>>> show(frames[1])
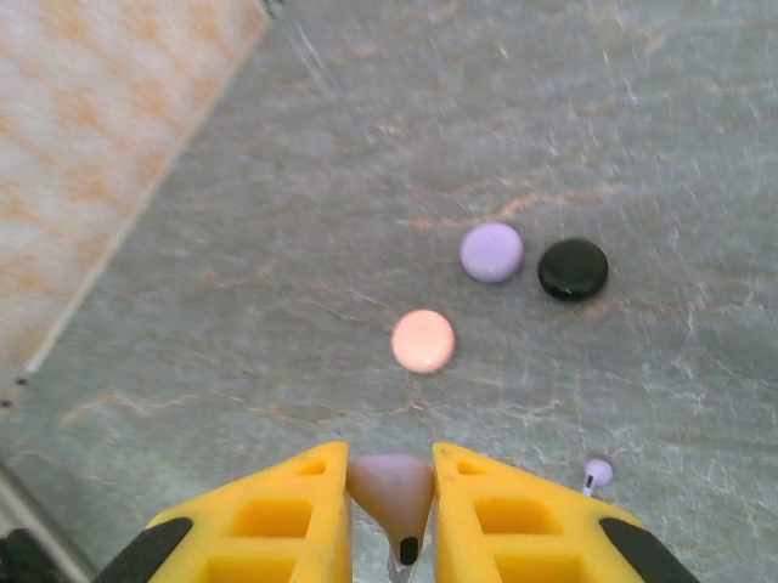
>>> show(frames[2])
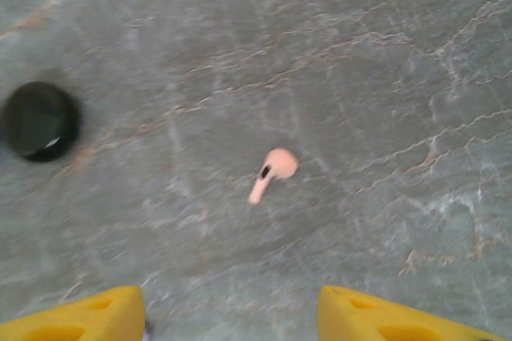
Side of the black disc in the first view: right.
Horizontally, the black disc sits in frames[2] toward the left.
